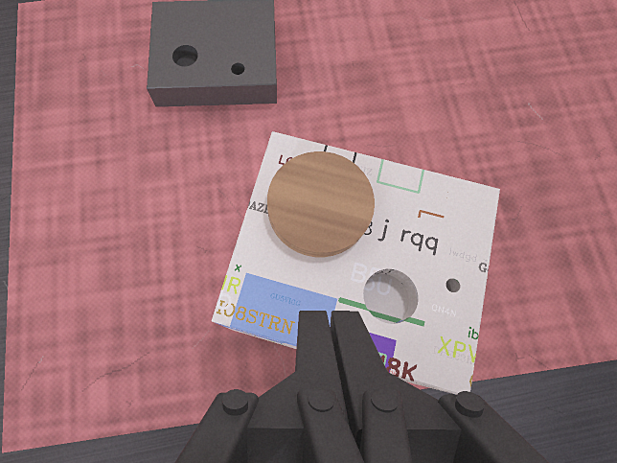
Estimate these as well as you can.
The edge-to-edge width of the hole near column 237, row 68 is 0.7 cm.
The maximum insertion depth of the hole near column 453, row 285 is 0.7 cm.
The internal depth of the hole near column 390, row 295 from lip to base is 1.0 cm.
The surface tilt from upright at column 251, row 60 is 90°.
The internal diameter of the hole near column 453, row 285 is 0.5 cm.
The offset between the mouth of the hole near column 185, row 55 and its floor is 0.8 cm.
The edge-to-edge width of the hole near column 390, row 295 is 1.8 cm.
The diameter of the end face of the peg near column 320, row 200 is 3.5 cm.
